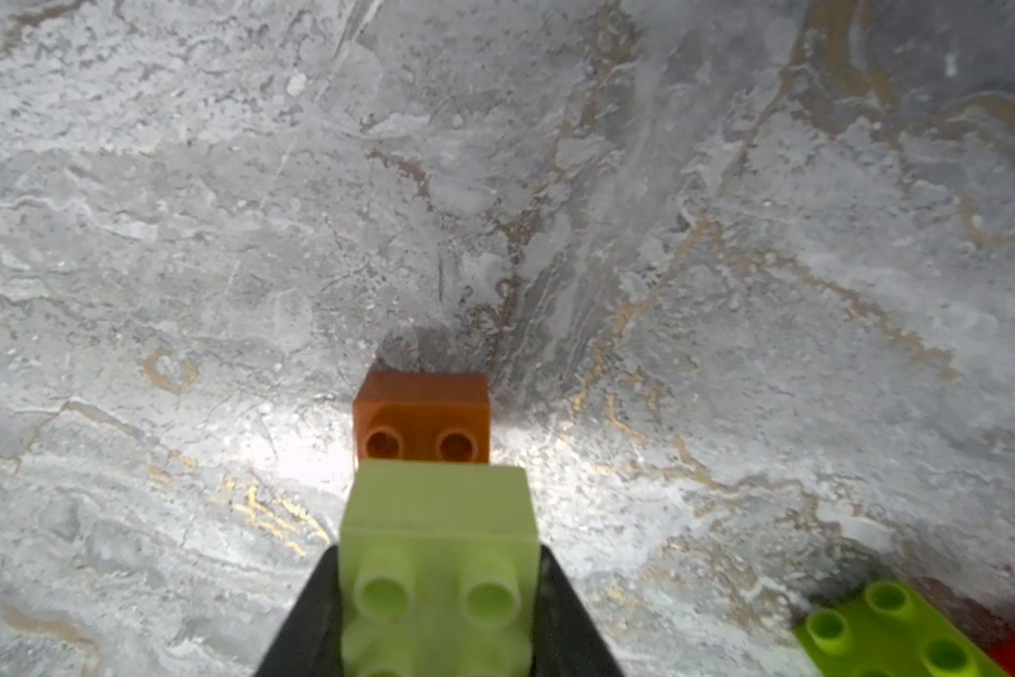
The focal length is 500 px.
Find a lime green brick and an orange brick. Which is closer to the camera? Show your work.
Lime green brick: pixel (439, 596), depth ≈ 8.1 cm
Orange brick: pixel (420, 414), depth ≈ 11.2 cm
Depths: 8.1 < 11.2
Closer: lime green brick
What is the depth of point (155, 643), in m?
0.149
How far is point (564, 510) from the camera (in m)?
0.136
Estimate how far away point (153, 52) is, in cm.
12.0
